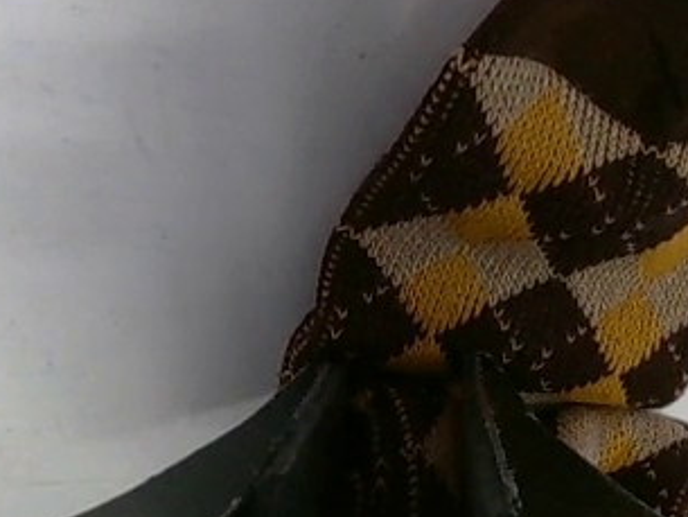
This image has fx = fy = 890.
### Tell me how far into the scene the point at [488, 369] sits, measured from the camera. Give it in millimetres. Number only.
128

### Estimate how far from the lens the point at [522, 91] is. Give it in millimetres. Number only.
125

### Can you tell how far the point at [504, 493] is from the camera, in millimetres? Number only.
85

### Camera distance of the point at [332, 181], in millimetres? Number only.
134

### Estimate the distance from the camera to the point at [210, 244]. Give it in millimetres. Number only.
134

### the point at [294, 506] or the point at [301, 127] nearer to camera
point at [294, 506]

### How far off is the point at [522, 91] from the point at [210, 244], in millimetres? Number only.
51

